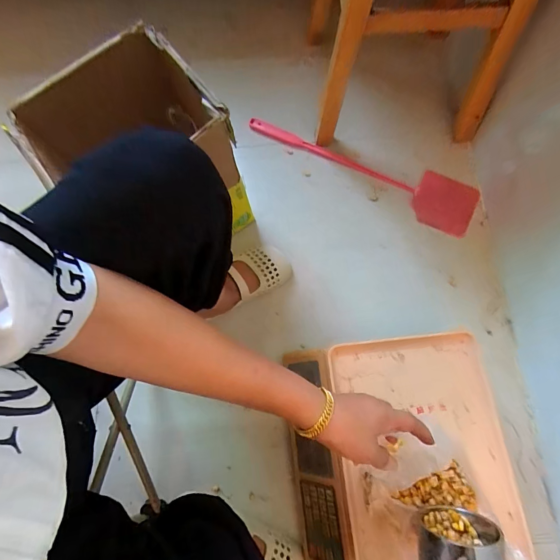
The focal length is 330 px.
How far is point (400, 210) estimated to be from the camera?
0.696 meters

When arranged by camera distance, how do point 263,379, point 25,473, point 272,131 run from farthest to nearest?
point 272,131
point 263,379
point 25,473

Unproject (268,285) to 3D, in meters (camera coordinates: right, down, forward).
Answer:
(-0.023, 0.011, 0.647)

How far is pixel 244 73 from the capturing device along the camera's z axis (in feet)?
3.175

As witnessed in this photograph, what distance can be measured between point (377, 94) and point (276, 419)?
668 mm

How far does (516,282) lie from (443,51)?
1.975 ft

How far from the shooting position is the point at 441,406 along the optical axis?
1.629 feet

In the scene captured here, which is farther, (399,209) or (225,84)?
(225,84)

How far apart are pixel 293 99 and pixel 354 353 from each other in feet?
2.810

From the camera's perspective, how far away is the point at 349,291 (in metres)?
0.680

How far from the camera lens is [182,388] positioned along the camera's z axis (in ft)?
0.951

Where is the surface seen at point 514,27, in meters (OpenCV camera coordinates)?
(0.383, -0.412, 0.541)

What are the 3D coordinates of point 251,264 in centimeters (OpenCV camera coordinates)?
(-5.7, -3.1, 65.5)

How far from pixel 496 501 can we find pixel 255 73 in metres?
1.093

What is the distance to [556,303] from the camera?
0.585m

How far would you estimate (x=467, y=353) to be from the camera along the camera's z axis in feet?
1.676

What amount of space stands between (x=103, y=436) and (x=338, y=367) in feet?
1.199

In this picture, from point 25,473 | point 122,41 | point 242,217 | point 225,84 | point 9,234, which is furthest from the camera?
point 225,84

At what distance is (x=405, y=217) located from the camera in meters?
0.689

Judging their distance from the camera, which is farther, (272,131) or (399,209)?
(272,131)

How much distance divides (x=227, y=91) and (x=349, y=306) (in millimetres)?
817

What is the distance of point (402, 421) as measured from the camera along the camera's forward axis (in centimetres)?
34.7

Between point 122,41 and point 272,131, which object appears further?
point 272,131
